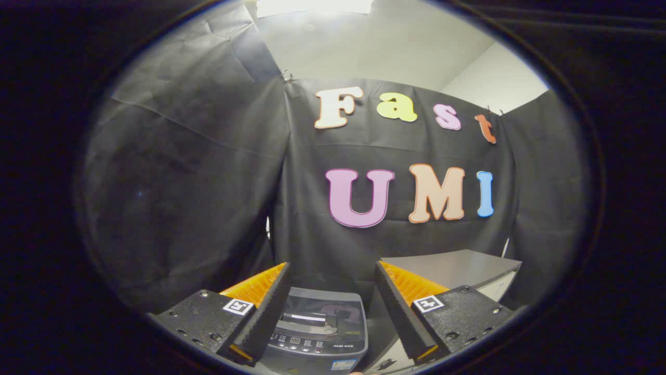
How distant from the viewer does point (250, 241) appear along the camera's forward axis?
0.517m

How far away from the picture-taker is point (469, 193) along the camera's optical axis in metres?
0.664

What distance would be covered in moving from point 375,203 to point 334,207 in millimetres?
171

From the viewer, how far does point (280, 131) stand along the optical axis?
709 mm

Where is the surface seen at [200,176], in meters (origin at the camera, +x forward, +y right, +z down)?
(0.324, -0.346, -0.051)

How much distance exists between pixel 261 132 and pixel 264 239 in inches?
19.67

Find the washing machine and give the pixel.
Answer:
(317, 333)

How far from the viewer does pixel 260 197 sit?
1.873 feet

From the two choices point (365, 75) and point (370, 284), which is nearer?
point (370, 284)

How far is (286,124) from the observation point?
0.763 meters

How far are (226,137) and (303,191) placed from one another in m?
0.414

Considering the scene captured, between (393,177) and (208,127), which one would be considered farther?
(393,177)

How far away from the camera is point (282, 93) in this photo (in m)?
0.747

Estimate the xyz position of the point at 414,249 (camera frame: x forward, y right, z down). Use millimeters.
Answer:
(660, 337, 276)

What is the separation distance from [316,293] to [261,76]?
107.8cm

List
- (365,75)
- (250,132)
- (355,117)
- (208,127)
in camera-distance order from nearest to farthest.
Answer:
(208,127) < (250,132) < (355,117) < (365,75)

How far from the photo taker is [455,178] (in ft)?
2.213

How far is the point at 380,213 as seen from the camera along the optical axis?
690mm
